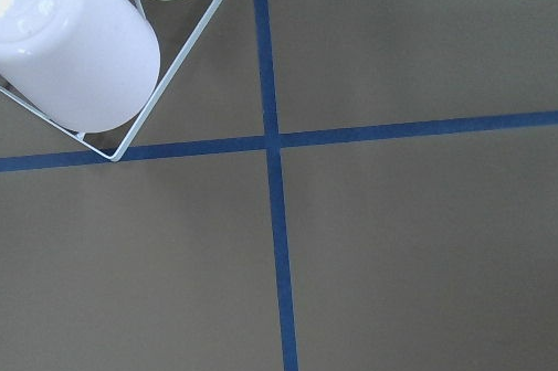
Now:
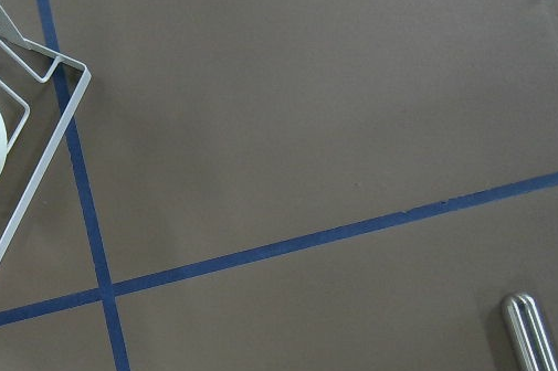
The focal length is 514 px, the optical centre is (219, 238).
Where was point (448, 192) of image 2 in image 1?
out of view
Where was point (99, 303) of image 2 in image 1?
[263, 151]
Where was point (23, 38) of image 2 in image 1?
out of view
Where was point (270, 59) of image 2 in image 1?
out of view
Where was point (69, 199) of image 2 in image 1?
[245, 34]
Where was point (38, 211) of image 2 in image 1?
[210, 42]
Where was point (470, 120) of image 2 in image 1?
out of view
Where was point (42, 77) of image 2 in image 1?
out of view
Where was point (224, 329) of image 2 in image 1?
[391, 201]
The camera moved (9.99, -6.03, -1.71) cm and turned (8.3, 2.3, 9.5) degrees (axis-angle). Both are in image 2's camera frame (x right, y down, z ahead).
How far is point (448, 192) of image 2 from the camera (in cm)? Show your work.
In image 1: out of view, so can't triangulate
Depth ≈ 39.5 cm
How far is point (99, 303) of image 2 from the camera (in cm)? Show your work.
In image 1: (263, 151)
Lens distortion: small
Corrected for the turn = (263, 151) rotated by (-8.3, -2.3, -9.5) degrees = (233, 222)
Disparity in x = 233 − 99 = 134 px
Pixels from centre = 233 − 219 = 14 px
Depth = (focal length × move right − pixels from centre × move ahead) / disparity = (514 × 9.99 − 14 × (-1.71)) / 134 = (5134.86 − (-23.94)) / 134 = 5158.8 / 134 = 38.5 cm
